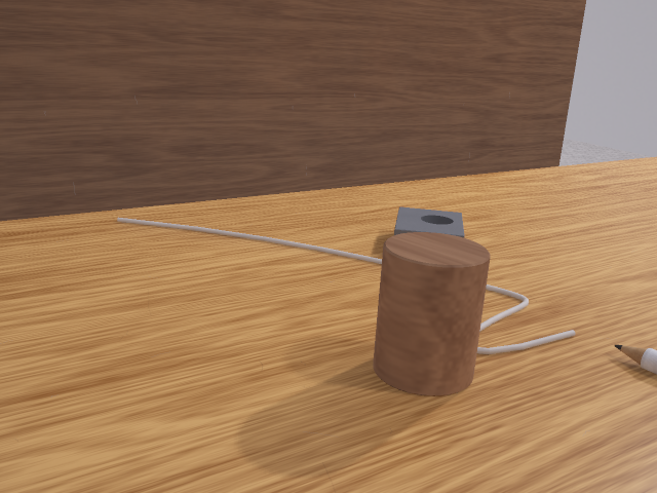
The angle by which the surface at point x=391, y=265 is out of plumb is 0°.
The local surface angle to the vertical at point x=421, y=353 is 0°.
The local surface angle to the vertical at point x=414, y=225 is 89°.
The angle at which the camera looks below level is 18°.
